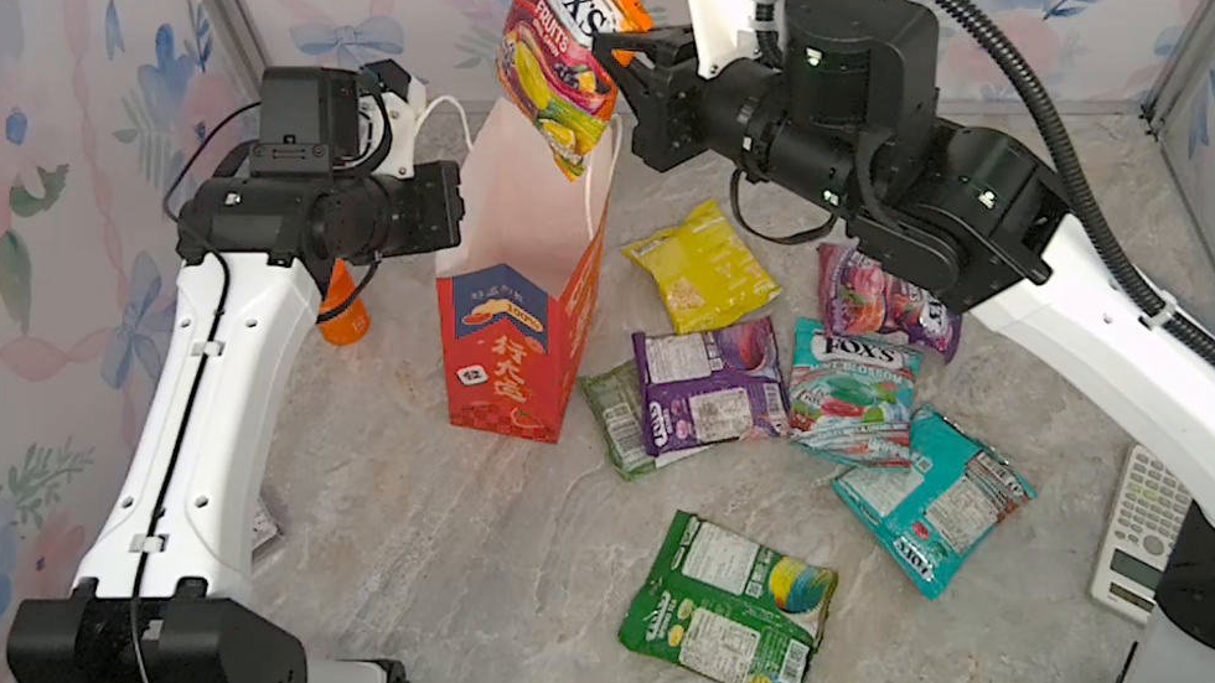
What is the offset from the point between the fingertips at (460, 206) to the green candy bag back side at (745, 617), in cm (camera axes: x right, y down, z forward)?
24.4, 35.5, 0.9
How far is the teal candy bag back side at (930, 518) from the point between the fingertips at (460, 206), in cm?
51.5
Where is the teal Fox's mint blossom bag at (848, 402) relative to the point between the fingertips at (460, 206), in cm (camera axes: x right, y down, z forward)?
35.8, 19.6, 13.4
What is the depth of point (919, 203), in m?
0.44
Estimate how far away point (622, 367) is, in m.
0.99
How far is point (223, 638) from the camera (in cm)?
39.0
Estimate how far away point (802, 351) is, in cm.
98.9
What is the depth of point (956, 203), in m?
0.43
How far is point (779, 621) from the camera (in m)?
0.80
